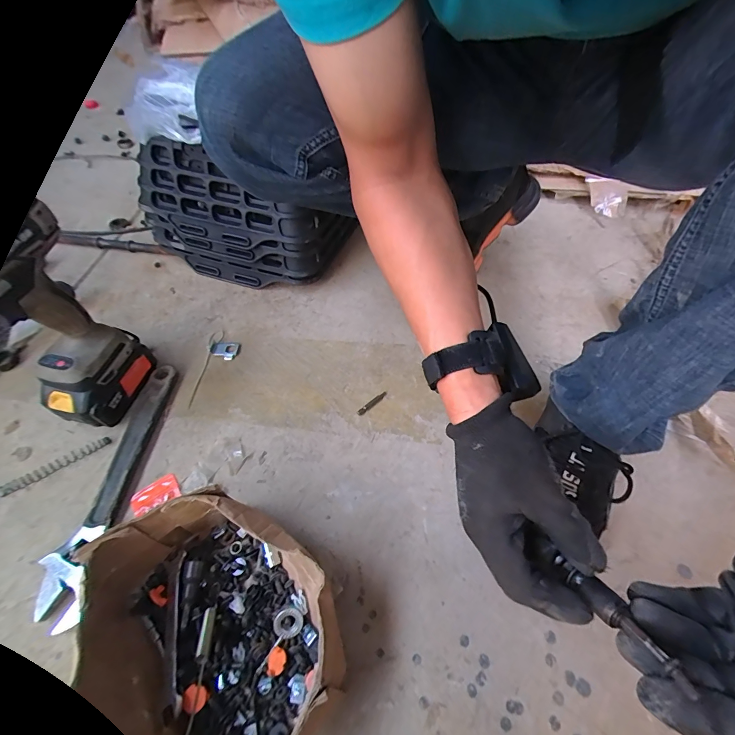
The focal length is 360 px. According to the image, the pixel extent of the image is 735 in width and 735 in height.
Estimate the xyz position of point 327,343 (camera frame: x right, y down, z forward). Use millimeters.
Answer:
(-61, -37, 547)

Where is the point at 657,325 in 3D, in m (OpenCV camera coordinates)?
(0.184, -0.027, 0.230)

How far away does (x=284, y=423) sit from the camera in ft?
1.531

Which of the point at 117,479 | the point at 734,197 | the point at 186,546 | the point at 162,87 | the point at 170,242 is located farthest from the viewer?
the point at 170,242

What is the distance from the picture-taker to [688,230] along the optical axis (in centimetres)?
22.0

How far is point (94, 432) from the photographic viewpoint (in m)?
0.457

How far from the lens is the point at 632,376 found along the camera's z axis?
259 mm

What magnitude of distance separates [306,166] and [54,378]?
1.203ft

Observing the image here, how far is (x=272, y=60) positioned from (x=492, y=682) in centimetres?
56.3

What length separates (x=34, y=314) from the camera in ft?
1.197

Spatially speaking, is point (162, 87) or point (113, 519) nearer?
point (113, 519)

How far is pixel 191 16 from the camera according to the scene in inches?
29.03

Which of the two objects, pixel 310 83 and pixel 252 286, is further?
pixel 252 286

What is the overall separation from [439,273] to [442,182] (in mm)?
93

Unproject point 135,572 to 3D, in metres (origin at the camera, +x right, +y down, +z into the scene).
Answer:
(-0.218, 0.192, 0.340)

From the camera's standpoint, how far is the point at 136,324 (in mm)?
563

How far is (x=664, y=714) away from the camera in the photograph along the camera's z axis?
18.7 cm

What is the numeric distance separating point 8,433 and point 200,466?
10.78 inches

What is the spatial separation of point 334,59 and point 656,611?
38.9 centimetres

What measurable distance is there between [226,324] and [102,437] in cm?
22.4

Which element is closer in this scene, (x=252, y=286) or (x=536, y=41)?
(x=536, y=41)

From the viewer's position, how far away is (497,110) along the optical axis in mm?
367

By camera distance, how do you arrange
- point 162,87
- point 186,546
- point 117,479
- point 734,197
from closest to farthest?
1. point 734,197
2. point 186,546
3. point 117,479
4. point 162,87
